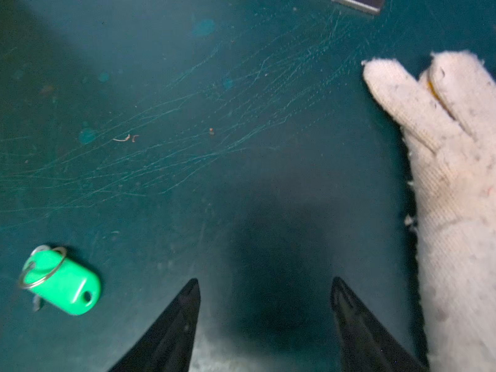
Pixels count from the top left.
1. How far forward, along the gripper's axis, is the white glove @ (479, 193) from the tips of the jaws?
4.0 centimetres
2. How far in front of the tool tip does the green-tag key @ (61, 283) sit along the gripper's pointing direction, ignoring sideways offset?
2.2 centimetres
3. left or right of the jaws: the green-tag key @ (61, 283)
left
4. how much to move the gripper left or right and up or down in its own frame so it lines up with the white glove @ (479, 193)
12.2 centimetres right / 2.9 centimetres up
